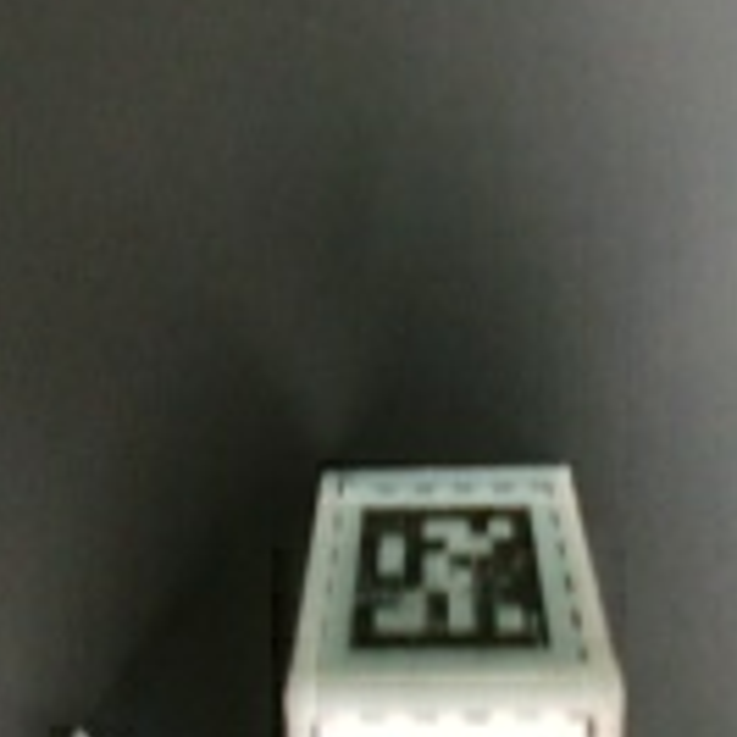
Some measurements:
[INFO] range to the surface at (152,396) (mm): 108
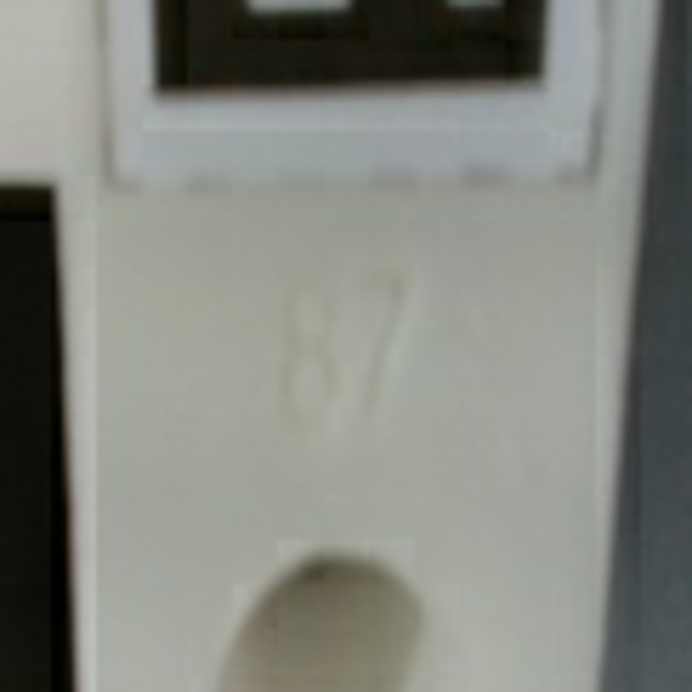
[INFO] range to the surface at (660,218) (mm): 82
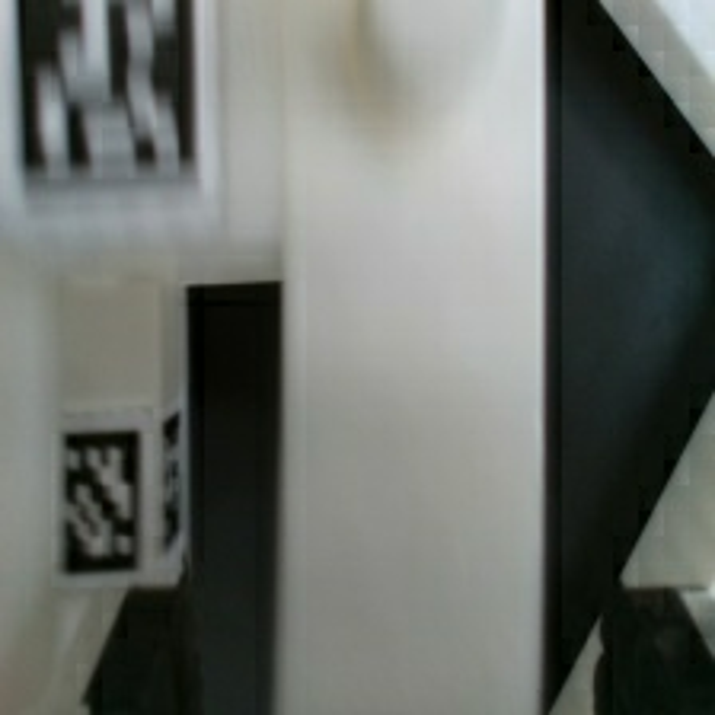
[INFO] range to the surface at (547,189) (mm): 165
